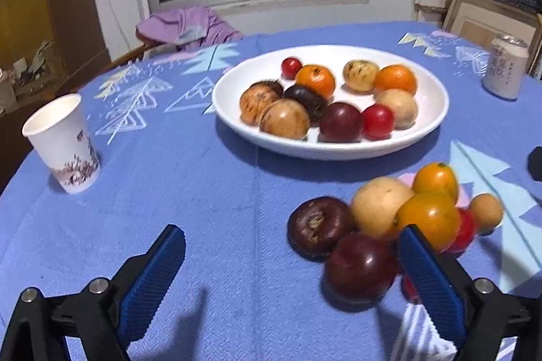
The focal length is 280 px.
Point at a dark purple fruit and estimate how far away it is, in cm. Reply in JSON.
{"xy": [318, 225], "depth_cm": 16.7}
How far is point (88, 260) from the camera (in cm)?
16.3
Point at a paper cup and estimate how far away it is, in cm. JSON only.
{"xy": [63, 145], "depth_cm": 19.5}
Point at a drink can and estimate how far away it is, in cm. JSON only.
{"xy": [505, 66], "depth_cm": 29.7}
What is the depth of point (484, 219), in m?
0.157
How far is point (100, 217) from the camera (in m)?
0.200
